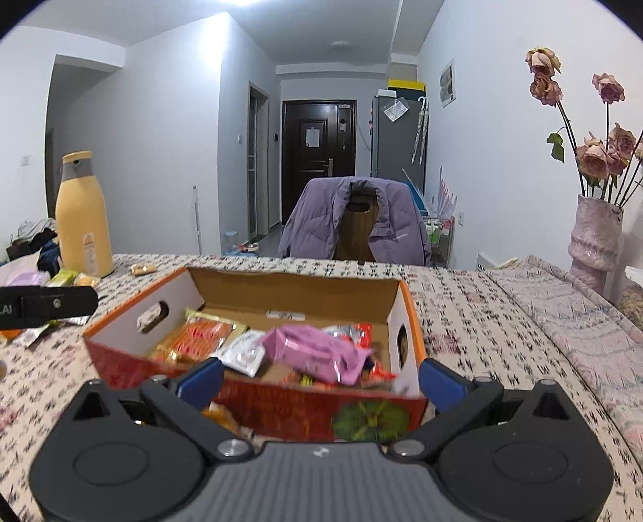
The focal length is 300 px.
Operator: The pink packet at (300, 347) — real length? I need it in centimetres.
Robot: 8.2 cm
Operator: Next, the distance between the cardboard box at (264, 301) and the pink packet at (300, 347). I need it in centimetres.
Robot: 21.5 cm
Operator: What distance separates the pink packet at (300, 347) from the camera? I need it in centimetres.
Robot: 23.4 cm
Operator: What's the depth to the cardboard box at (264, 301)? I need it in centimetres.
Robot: 43.6 cm
